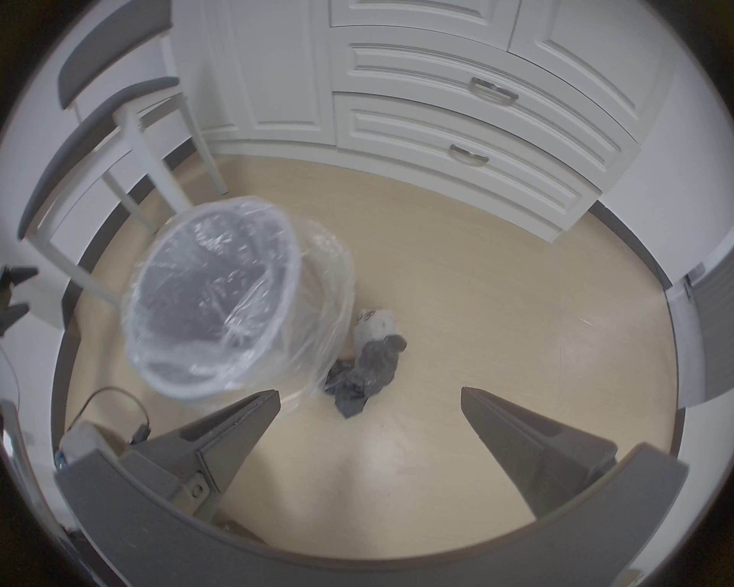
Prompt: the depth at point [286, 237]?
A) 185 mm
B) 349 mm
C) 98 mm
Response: A)

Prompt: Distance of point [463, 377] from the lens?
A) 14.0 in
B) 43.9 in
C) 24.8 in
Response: A)

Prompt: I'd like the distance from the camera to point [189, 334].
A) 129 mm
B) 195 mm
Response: B)

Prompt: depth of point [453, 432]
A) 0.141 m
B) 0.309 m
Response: B)

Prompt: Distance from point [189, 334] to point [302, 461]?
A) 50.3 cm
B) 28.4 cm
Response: B)

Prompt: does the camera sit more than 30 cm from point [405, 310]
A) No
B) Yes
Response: B)

